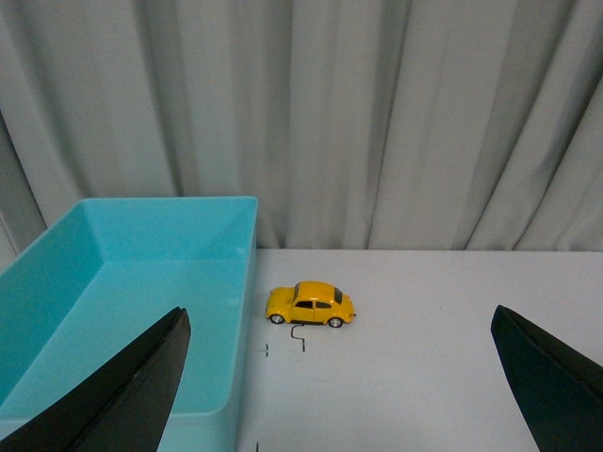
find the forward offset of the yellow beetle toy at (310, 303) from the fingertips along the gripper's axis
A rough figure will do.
26 centimetres.

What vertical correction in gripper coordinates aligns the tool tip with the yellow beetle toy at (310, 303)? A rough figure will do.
22 centimetres down.

